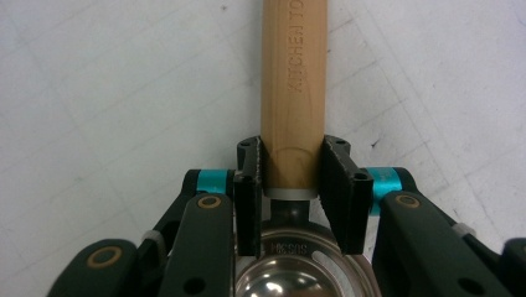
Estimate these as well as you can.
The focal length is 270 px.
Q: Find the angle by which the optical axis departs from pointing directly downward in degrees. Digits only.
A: 1
